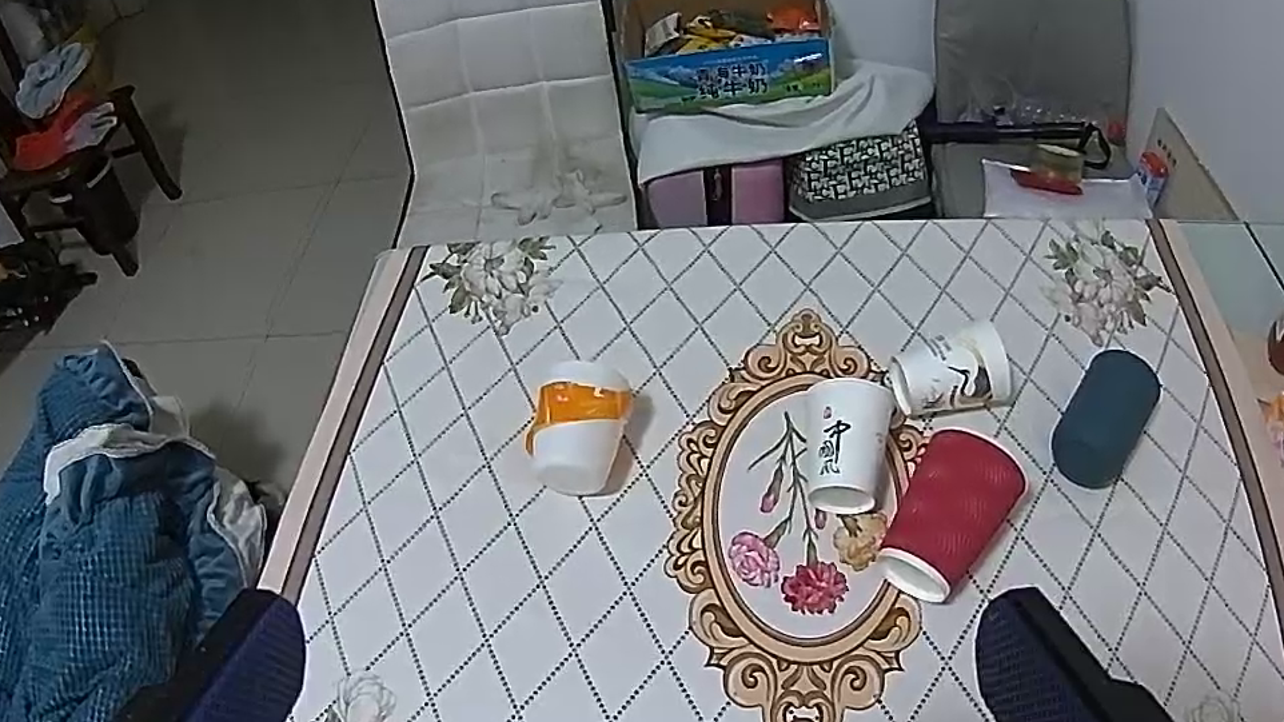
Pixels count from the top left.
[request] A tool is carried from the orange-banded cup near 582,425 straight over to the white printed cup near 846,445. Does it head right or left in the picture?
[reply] Right
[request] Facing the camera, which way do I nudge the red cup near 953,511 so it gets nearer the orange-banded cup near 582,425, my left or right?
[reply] Right
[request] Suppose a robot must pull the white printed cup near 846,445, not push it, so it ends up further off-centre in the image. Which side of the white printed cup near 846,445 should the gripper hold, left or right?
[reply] Right
